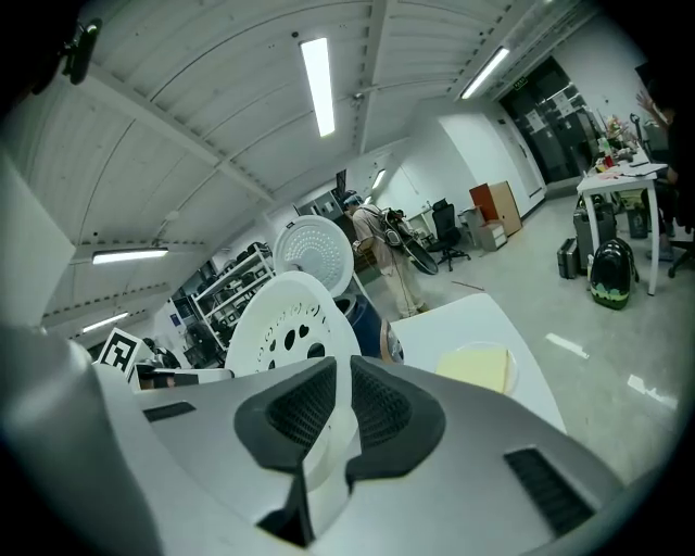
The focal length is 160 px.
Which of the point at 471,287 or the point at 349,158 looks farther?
the point at 349,158

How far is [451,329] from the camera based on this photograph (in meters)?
0.40

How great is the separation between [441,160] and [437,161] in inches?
5.10

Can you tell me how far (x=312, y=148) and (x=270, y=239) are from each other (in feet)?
6.14

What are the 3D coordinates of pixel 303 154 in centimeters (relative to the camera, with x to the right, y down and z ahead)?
(-70.9, -205.2, 239.6)

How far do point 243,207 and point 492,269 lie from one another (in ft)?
14.07

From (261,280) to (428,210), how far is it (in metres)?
3.92

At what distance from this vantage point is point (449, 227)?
2450mm

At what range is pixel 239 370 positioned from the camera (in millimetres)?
171

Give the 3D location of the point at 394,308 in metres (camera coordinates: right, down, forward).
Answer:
(0.723, 0.499, 2.308)

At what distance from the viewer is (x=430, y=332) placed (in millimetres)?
436

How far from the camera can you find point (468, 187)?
2299 mm

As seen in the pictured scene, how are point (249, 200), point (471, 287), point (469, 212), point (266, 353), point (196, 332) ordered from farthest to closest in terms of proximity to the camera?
point (196, 332) > point (249, 200) > point (469, 212) > point (471, 287) > point (266, 353)

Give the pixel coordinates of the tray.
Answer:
(289,319)

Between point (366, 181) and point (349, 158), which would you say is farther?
point (366, 181)

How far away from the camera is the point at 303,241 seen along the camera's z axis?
48.0 centimetres

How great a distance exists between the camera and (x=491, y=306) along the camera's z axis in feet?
1.21

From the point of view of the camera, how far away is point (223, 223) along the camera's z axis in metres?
2.87
